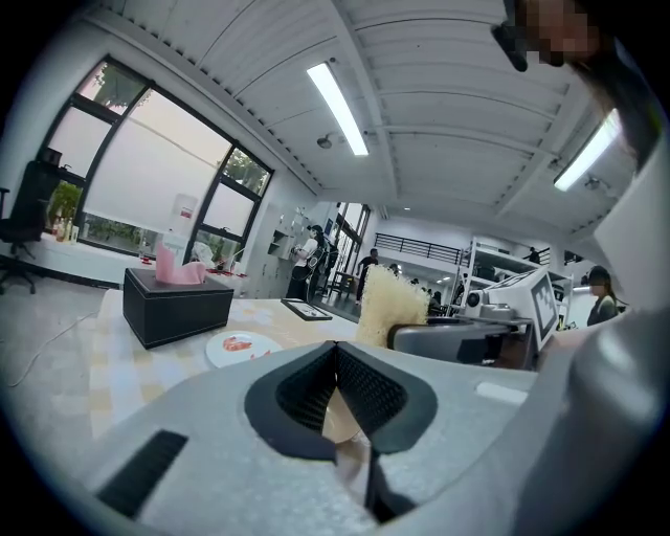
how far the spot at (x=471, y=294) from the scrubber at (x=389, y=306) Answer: Close to 12.1 cm.
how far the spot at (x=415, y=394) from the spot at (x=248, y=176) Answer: Close to 337.5 cm.
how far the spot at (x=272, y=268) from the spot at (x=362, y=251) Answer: Close to 322.2 cm.
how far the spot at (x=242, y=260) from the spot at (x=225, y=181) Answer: Close to 140.8 cm.
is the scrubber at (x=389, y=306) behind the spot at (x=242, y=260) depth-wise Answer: no
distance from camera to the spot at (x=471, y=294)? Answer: Somewhere near 15.4 cm.
